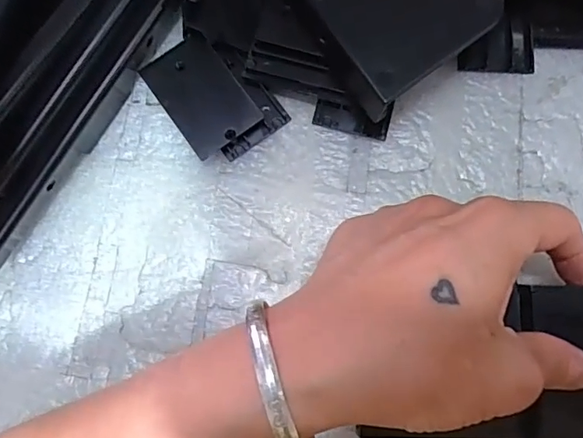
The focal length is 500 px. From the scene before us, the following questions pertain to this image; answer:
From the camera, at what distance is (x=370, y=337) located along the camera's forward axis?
139 mm

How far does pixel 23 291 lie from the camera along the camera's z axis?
230 millimetres

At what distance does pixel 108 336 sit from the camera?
0.226 metres

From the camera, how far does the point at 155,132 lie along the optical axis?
0.244 meters

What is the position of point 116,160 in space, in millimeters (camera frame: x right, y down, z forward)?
(-84, -28, 241)

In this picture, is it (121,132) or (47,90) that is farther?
(121,132)

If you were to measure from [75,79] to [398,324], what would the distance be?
16.3 cm

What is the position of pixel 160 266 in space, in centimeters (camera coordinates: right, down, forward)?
(-6.0, 2.2, 23.1)

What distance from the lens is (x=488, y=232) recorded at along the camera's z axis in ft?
0.524

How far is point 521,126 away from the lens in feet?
0.783

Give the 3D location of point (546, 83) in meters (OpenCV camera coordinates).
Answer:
(0.123, -0.065, 0.242)

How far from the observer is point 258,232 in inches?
9.12

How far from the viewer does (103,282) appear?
0.763ft

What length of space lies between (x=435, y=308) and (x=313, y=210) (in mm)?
100

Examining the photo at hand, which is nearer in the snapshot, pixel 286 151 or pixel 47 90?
pixel 47 90

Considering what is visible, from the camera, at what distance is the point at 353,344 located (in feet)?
0.454

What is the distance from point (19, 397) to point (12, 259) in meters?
0.061

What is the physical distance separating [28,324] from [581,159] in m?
0.265

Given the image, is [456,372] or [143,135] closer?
[456,372]

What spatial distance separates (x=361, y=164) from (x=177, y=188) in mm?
88

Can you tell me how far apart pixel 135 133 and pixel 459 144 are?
156 mm

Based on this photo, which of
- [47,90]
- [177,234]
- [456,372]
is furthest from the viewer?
[177,234]

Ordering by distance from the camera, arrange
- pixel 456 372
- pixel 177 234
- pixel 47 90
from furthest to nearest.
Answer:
pixel 177 234, pixel 47 90, pixel 456 372
